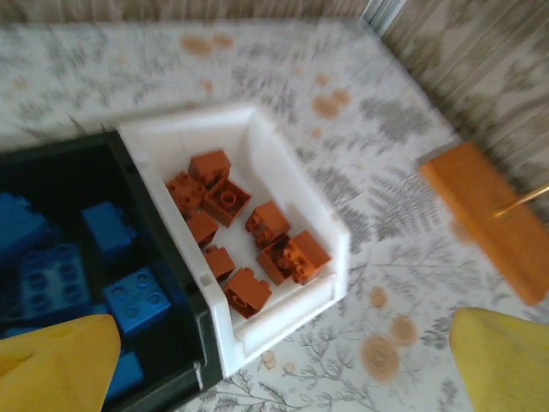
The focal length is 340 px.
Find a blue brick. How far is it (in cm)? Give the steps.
Location: (135, 299)
Edges: (124, 277), (148, 322)
Apparent size = sqrt((148 - 124)^2 + (322 - 277)^2) = 51 px
Real size: about 3.3 cm
Depth = focal length * real size / apparent size = 340 * 3.3 / 51 = 22.0 cm
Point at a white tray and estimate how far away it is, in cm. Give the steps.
Location: (163, 143)
Edges: (202, 109), (296, 327)
Apparent size = sqrt((296 - 202)^2 + (327 - 109)^2) = 237 px
Real size: about 18.4 cm
Depth = focal length * real size / apparent size = 340 * 18.4 / 237 = 26.4 cm
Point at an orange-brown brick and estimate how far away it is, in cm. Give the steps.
Location: (268, 223)
Edges: (255, 209), (275, 239)
Apparent size = sqrt((275 - 255)^2 + (239 - 209)^2) = 36 px
Real size: about 3.1 cm
Depth = focal length * real size / apparent size = 340 * 3.1 / 36 = 29.3 cm
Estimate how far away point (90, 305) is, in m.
0.200
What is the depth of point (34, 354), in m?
0.071
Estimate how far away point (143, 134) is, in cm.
23.6
